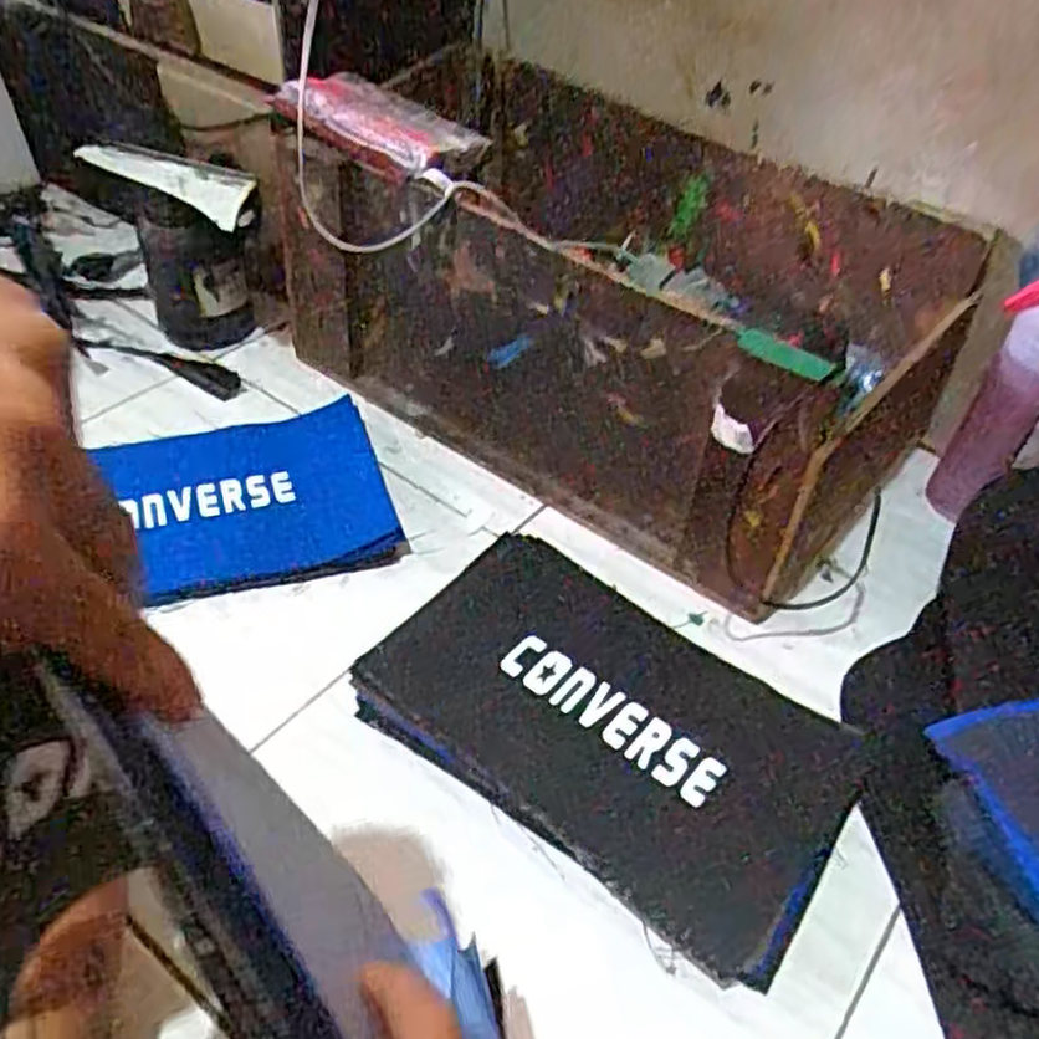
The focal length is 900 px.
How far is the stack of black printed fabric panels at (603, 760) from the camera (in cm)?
63.8
